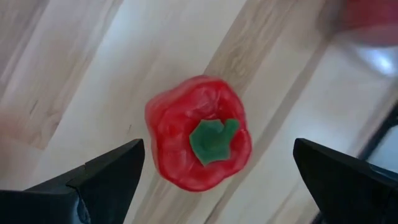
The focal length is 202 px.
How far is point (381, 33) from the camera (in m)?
0.17
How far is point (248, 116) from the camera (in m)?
0.21
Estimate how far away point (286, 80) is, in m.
0.21
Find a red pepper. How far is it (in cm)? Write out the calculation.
Location: (199, 132)
Opposite edges: (184, 81), (213, 187)
Apparent size = sqrt((213 - 184)^2 + (187 - 81)^2) = 110 px
Real size: about 7.0 cm
Depth = focal length * real size / apparent size = 202 * 7.0 / 110 = 12.9 cm
